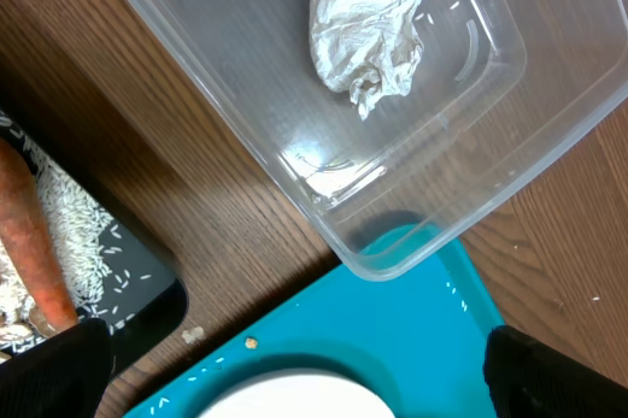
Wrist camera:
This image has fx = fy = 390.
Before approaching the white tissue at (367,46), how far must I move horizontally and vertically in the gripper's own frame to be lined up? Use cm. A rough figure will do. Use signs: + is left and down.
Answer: -4, -6
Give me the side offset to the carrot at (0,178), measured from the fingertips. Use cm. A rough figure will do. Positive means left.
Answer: 15
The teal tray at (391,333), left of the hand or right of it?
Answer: right
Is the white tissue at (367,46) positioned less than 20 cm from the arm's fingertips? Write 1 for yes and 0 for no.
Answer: 1
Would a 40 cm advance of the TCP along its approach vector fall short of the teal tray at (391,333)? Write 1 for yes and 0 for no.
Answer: 0
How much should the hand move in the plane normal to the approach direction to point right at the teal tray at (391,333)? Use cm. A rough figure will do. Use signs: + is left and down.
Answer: -7, 16
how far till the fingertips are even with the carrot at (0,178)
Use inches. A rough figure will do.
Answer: 4
